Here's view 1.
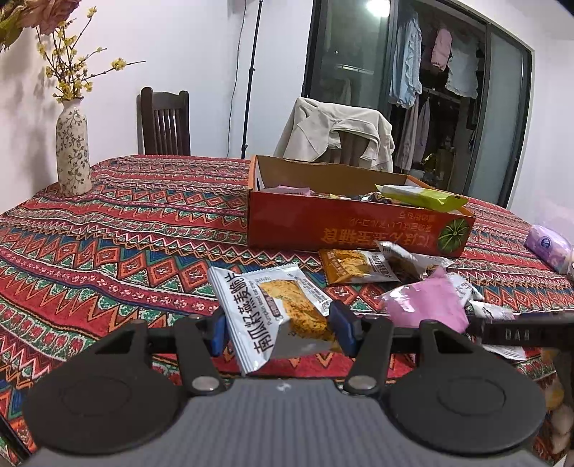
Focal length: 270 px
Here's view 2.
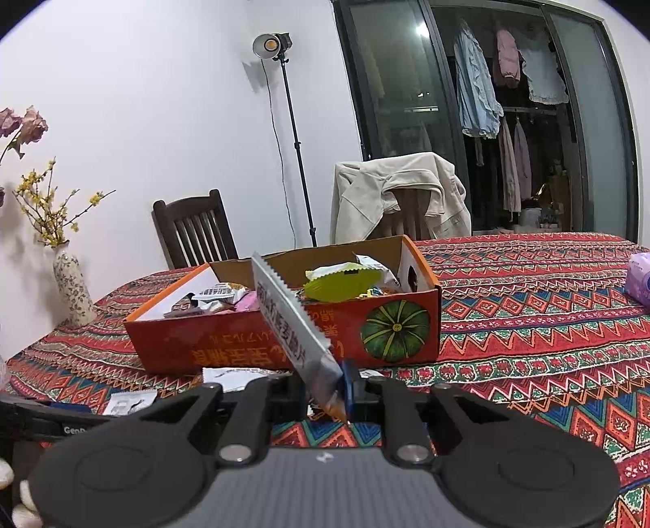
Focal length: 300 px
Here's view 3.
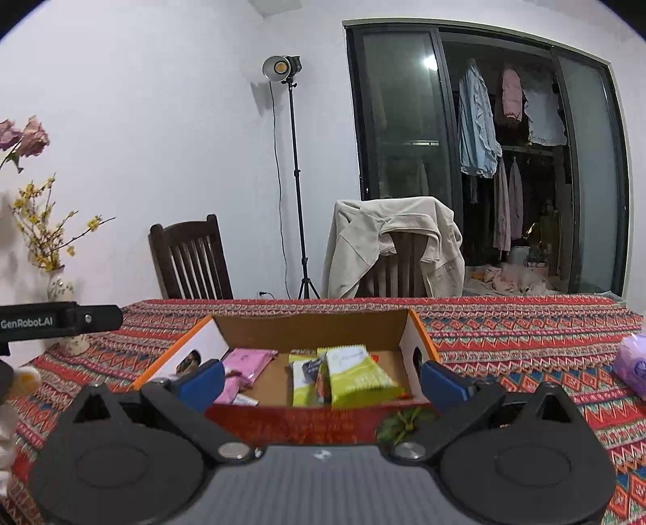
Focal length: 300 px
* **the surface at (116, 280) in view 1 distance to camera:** 8.8 inches
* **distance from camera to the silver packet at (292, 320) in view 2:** 4.4 inches
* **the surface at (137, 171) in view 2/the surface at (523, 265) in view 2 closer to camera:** the surface at (523, 265) in view 2
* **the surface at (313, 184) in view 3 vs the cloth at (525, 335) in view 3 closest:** the cloth at (525, 335) in view 3
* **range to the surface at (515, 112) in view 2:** 87.5 inches
